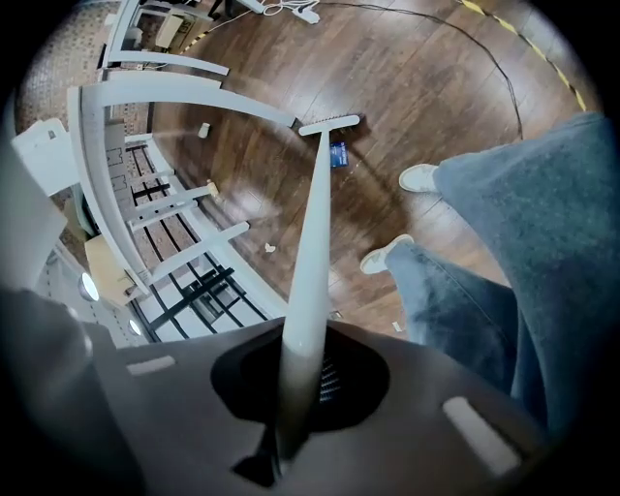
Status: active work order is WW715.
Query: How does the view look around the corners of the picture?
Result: The corners are black, and the wide-angle lens bends the scene.
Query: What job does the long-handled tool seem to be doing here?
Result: Sweeping the floor
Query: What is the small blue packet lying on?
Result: The brown wooden floor
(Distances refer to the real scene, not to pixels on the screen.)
Query: How much is the distance from point [264, 201] to point [366, 115]?
Result: 0.688 meters
Query: Next, the distance between the small blue packet at [336, 155] and point [197, 264].
Result: 7.517 meters
Query: Depth to the small blue packet at [336, 155], please.
Result: 0.556 meters
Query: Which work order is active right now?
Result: The active work order is WW715.
